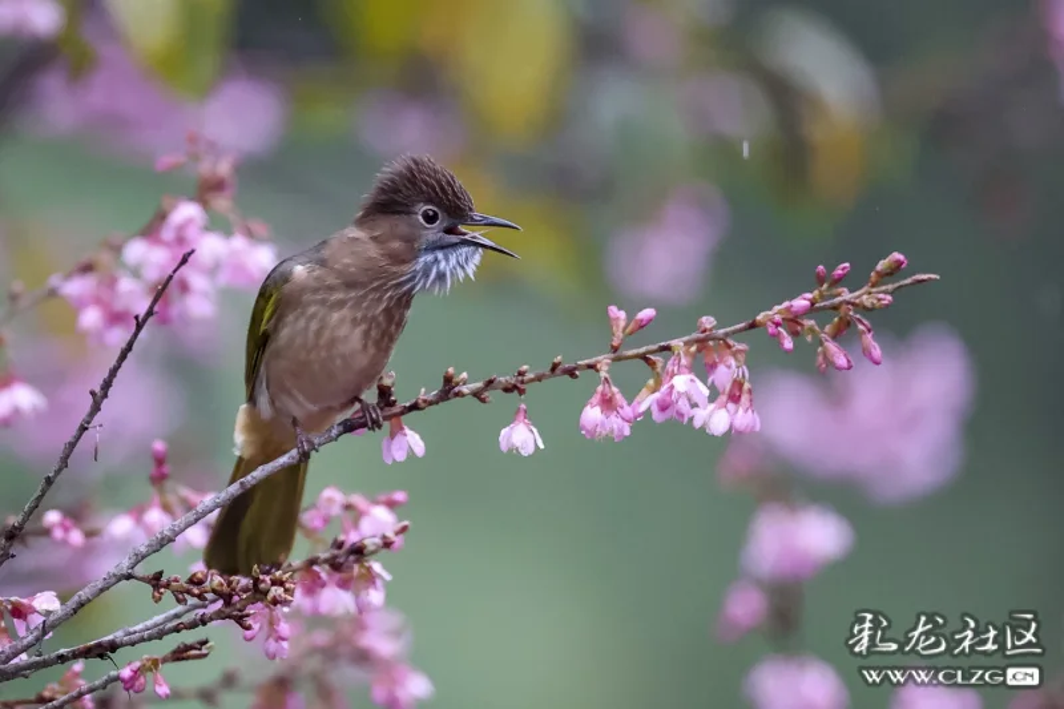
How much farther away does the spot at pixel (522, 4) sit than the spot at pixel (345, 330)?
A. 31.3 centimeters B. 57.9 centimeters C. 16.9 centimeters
C. 16.9 centimeters
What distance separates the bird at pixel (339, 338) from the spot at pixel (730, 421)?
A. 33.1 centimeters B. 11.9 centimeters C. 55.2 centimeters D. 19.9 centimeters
D. 19.9 centimeters
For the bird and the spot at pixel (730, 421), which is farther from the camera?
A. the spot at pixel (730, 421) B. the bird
B. the bird
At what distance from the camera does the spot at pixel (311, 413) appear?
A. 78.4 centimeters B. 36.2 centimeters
A. 78.4 centimeters
